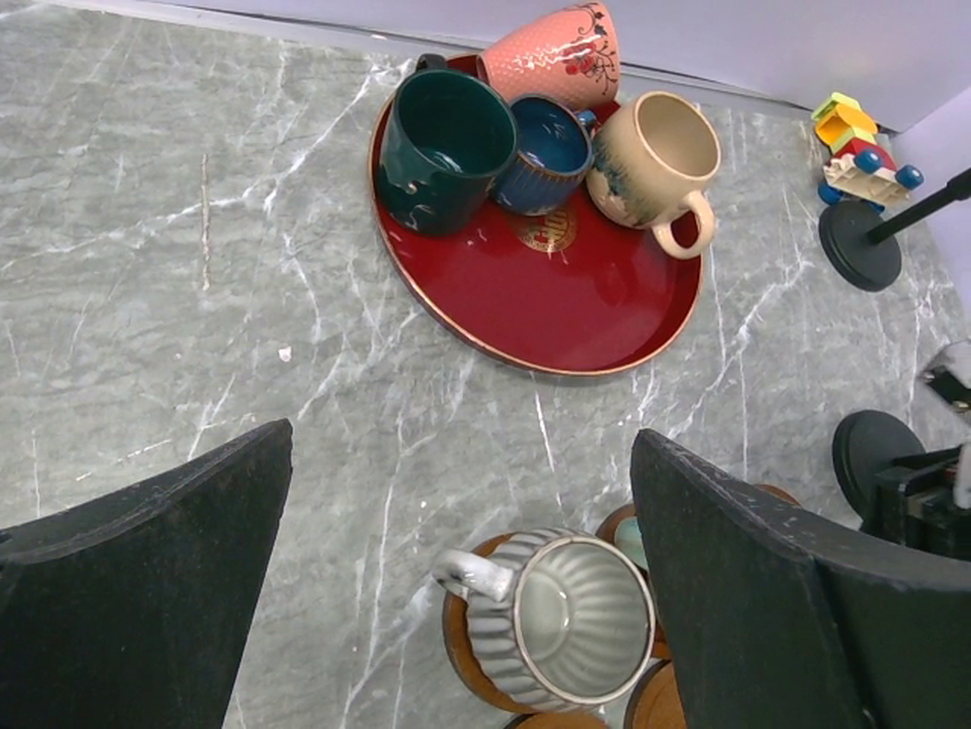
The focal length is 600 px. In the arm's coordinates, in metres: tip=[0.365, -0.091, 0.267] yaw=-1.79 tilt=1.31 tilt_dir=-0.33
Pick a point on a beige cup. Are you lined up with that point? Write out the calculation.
Beige cup: pixel (628, 190)
Where the gripper would land if lowered vertically: (326, 548)
Offset right in the picture ~ 0.195 m
Offset up in the picture ~ 0.277 m
Picture right, in the arm's axes = (cos(yaw), sin(yaw)) = (cos(-1.79), sin(-1.79)) = (-0.217, -0.976)
Picture up, in the arm's axes = (-sin(yaw), cos(yaw)) = (0.976, -0.217)
Move = offset right * picture right + offset up * picture up = 0.195 * (-0.217, -0.976) + 0.277 * (0.976, -0.217) = (0.228, -0.250) m
New position = tip + move = (0.365, -0.091) + (0.228, -0.250) = (0.593, -0.341) m
Length of the move = sqrt(0.228**2 + (-0.250)**2) = 0.338 m
Lined up (within 0.02 m)? 0.338 >= 0.02, so no
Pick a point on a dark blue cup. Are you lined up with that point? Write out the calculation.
Dark blue cup: pixel (540, 125)
Where the gripper would land if lowered vertically: (326, 548)
Offset right in the picture ~ 0.125 m
Offset up in the picture ~ 0.330 m
Picture right, in the arm's axes = (cos(yaw), sin(yaw)) = (cos(-1.79), sin(-1.79)) = (-0.217, -0.976)
Picture up, in the arm's axes = (-sin(yaw), cos(yaw)) = (0.976, -0.217)
Move = offset right * picture right + offset up * picture up = 0.125 * (-0.217, -0.976) + 0.330 * (0.976, -0.217) = (0.295, -0.194) m
New position = tip + move = (0.365, -0.091) + (0.295, -0.194) = (0.660, -0.285) m
Length of the move = sqrt(0.295**2 + (-0.194)**2) = 0.353 m
Lined up (within 0.02 m)? 0.353 >= 0.02, so no
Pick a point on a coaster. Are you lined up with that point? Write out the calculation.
Coaster: pixel (477, 682)
Where the gripper would land if lowered vertically: (326, 548)
Offset right in the picture ~ 0.098 m
Offset up in the picture ~ -0.075 m
Picture right, in the arm's axes = (cos(yaw), sin(yaw)) = (cos(-1.79), sin(-1.79)) = (-0.217, -0.976)
Picture up, in the arm's axes = (-sin(yaw), cos(yaw)) = (0.976, -0.217)
Move = offset right * picture right + offset up * picture up = 0.098 * (-0.217, -0.976) + (-0.075) * (0.976, -0.217) = (-0.094, -0.079) m
New position = tip + move = (0.365, -0.091) + (-0.094, -0.079) = (0.271, -0.170) m
Length of the move = sqrt((-0.094)**2 + (-0.079)**2) = 0.123 m
Lined up (within 0.02 m)? 0.123 >= 0.02, so no
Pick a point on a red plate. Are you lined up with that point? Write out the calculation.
Red plate: pixel (568, 292)
Where the gripper would land if lowered vertically: (326, 548)
Offset right in the picture ~ 0.170 m
Offset up in the picture ~ 0.211 m
Picture right, in the arm's axes = (cos(yaw), sin(yaw)) = (cos(-1.79), sin(-1.79)) = (-0.217, -0.976)
Picture up, in the arm's axes = (-sin(yaw), cos(yaw)) = (0.976, -0.217)
Move = offset right * picture right + offset up * picture up = 0.170 * (-0.217, -0.976) + 0.211 * (0.976, -0.217) = (0.169, -0.212) m
New position = tip + move = (0.365, -0.091) + (0.169, -0.212) = (0.534, -0.303) m
Length of the move = sqrt(0.169**2 + (-0.212)**2) = 0.271 m
Lined up (within 0.02 m)? 0.271 >= 0.02, so no
